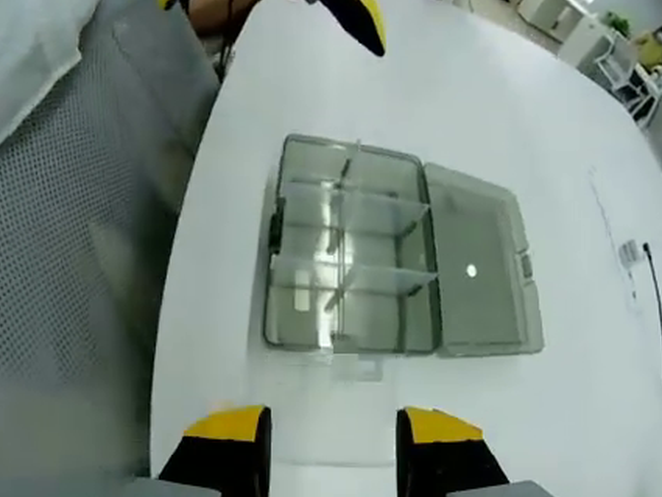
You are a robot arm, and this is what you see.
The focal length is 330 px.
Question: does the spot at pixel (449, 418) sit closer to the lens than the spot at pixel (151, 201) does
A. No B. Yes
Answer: B

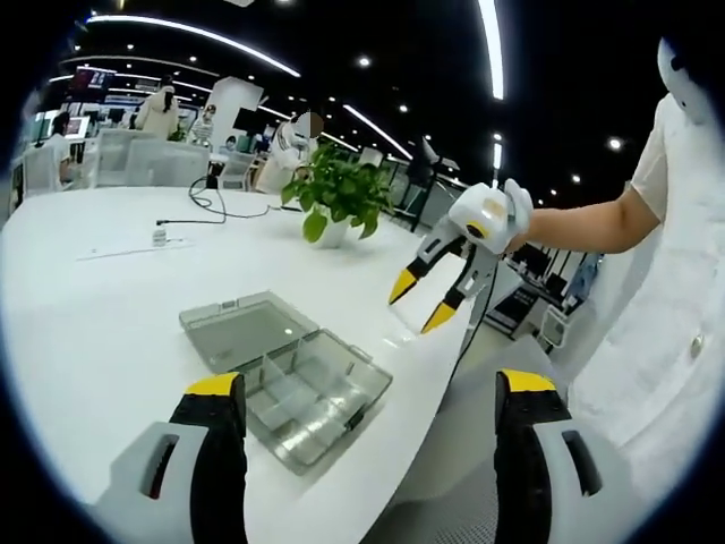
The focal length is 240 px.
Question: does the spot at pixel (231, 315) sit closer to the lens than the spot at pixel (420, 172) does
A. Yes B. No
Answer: A

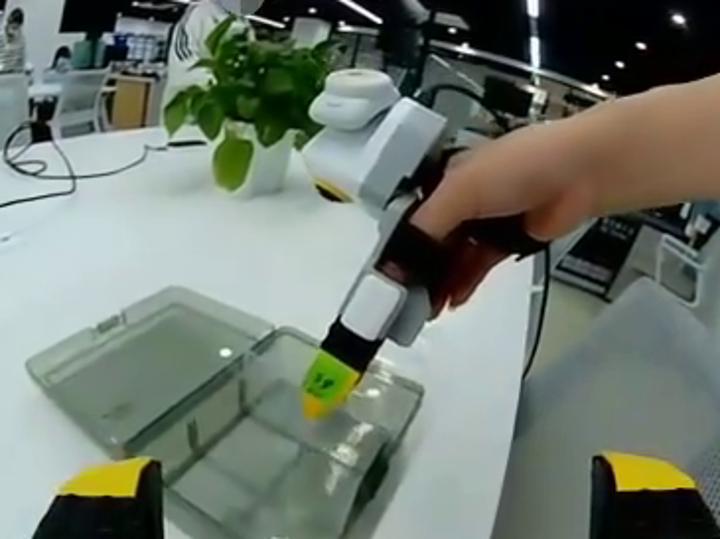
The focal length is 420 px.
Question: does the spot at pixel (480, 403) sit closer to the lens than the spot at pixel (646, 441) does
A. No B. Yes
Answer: A

